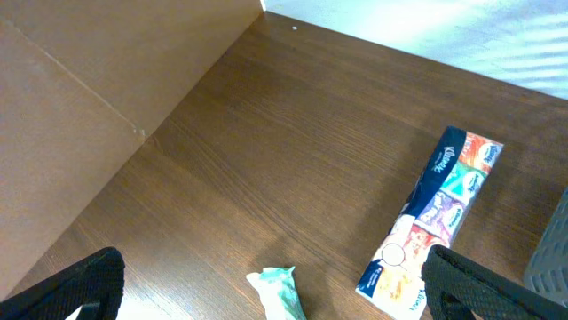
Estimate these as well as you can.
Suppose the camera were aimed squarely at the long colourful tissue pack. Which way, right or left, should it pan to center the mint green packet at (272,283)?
left
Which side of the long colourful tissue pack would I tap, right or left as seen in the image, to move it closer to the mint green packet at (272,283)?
right
